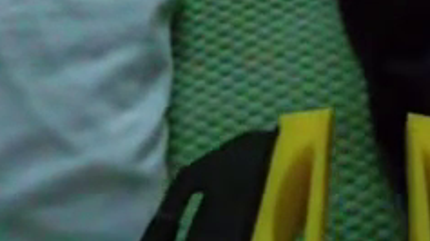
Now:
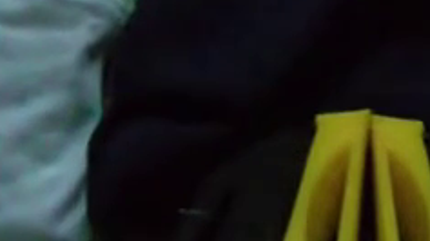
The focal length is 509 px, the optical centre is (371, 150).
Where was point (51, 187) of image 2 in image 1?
[133, 130]
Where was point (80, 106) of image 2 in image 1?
[155, 58]
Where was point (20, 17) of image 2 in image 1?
out of view
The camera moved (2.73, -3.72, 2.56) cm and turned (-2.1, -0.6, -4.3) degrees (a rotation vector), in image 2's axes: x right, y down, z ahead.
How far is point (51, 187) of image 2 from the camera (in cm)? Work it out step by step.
Same point in image 1: (133, 130)
Lens distortion: too large to triangulate
Estimated depth ≈ 17.4 cm
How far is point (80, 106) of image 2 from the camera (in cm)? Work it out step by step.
Same point in image 1: (155, 58)
Lens distortion: too large to triangulate
Estimated depth ≈ 18.5 cm
